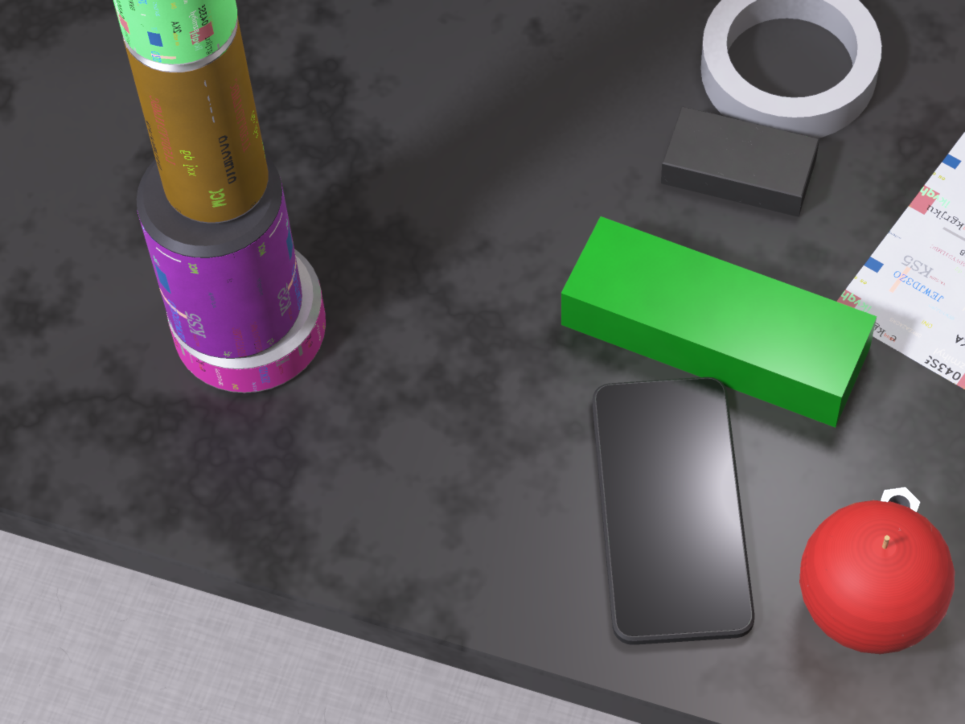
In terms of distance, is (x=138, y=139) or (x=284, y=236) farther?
(x=138, y=139)

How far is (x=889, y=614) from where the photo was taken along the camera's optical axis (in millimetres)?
1164

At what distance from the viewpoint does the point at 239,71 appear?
1102 millimetres

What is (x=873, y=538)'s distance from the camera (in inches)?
46.09

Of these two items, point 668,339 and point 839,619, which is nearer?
point 839,619

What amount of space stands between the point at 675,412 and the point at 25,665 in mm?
794

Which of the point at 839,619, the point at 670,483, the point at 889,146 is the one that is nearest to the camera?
the point at 839,619

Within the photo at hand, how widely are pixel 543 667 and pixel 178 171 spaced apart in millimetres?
314

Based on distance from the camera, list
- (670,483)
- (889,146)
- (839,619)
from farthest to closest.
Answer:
(889,146), (670,483), (839,619)

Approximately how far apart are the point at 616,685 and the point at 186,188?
333 mm

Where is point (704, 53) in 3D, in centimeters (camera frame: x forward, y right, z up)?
(137.9, 12.9, 17.9)

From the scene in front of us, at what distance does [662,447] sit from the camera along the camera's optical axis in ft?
4.17

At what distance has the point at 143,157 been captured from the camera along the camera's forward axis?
138.6 cm

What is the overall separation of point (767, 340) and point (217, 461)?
30.4cm

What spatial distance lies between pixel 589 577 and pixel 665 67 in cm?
33.4

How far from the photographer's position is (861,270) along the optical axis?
133.0 cm

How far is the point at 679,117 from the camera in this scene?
4.464 feet

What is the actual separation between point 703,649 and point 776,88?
359mm

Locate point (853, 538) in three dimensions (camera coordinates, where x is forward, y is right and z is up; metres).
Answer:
(1.173, 0.184, -0.087)

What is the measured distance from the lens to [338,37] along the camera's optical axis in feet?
4.67

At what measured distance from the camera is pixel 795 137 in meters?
1.35

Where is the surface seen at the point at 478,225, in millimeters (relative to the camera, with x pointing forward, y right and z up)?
(1354, -2, 78)
